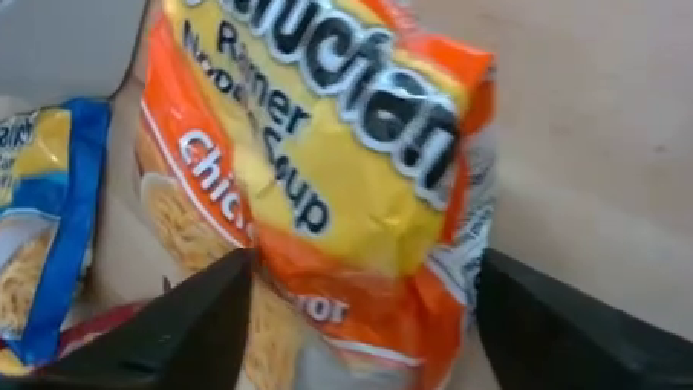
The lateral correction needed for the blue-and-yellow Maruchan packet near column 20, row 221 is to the left.
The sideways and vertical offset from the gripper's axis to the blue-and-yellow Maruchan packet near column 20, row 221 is 15.3 cm to the left and 3.9 cm down.
